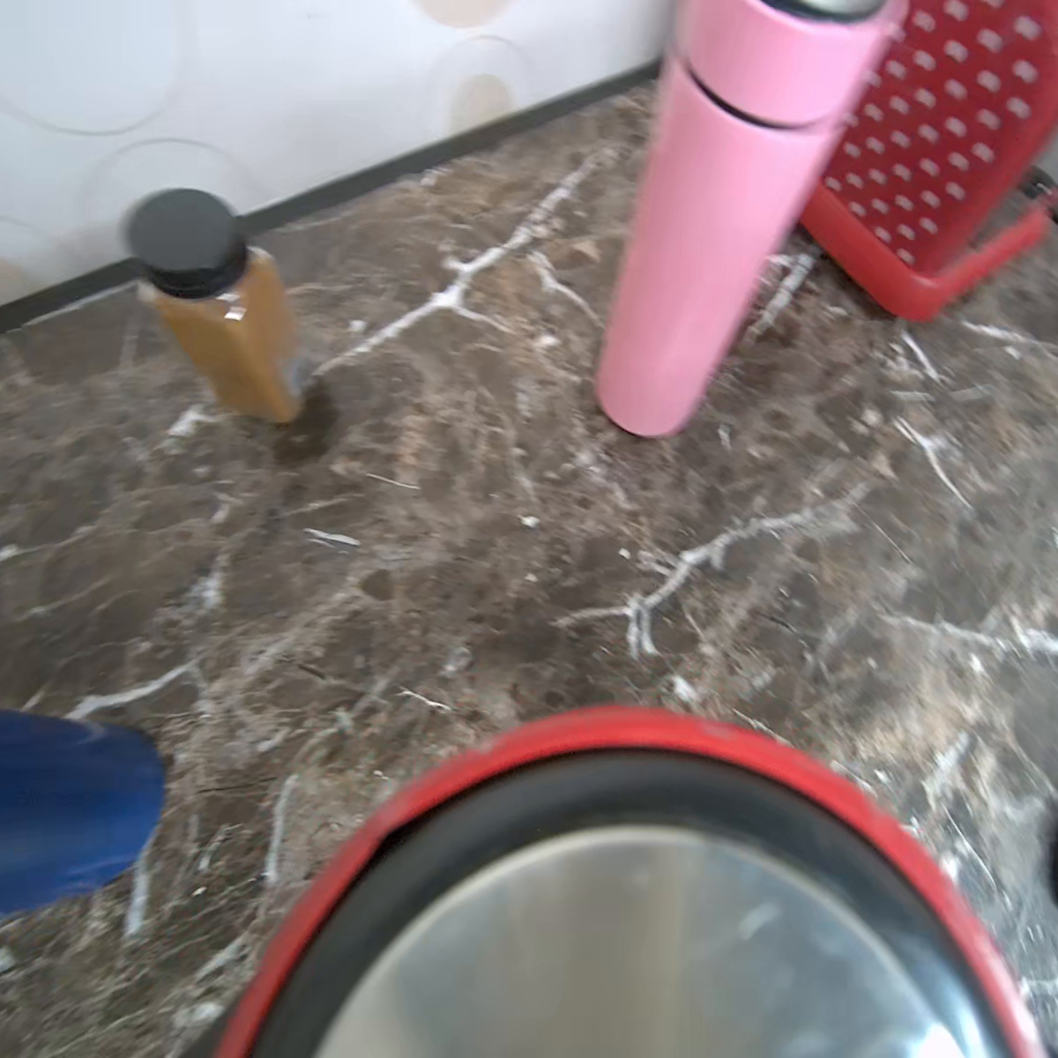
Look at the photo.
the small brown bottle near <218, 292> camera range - 9.7 inches
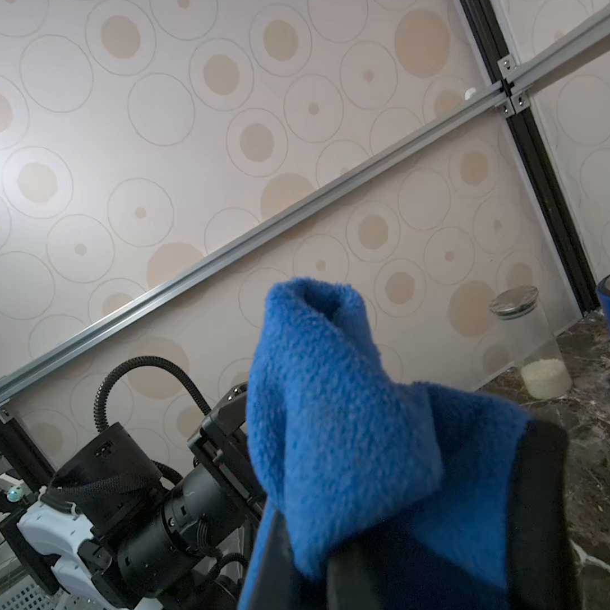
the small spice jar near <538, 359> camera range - 22.0 inches
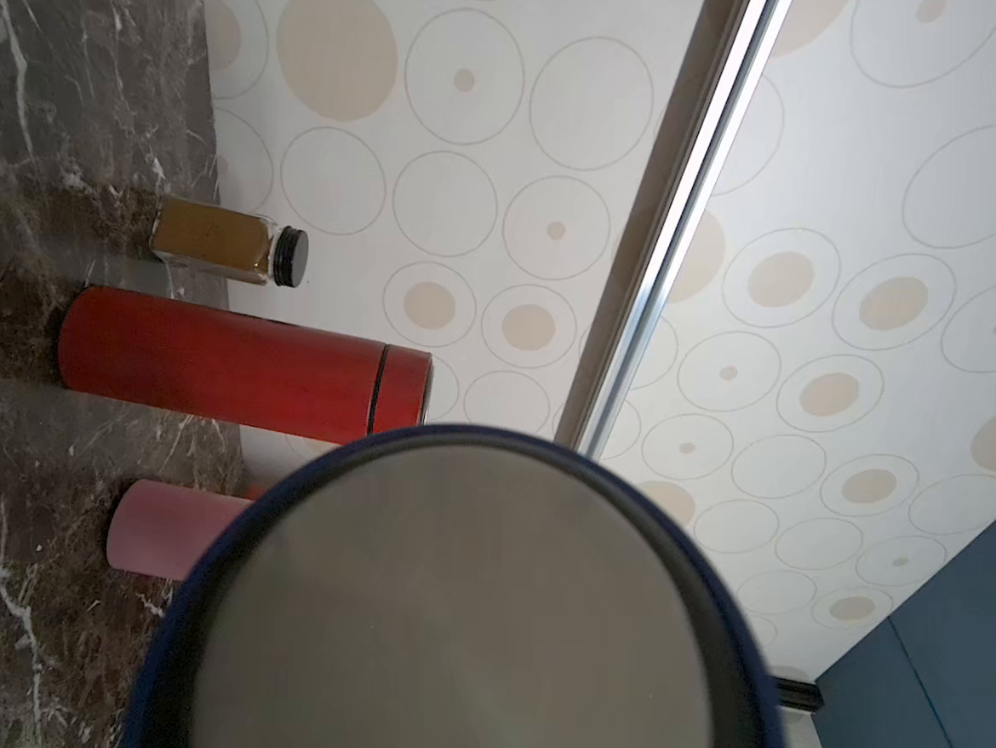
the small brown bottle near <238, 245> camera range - 16.6 inches
